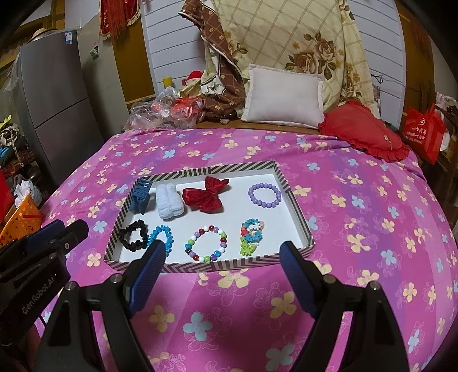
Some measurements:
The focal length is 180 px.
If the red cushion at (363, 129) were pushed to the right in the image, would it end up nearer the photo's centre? No
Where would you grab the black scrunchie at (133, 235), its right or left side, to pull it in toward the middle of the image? Right
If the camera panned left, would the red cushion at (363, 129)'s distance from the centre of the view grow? Yes
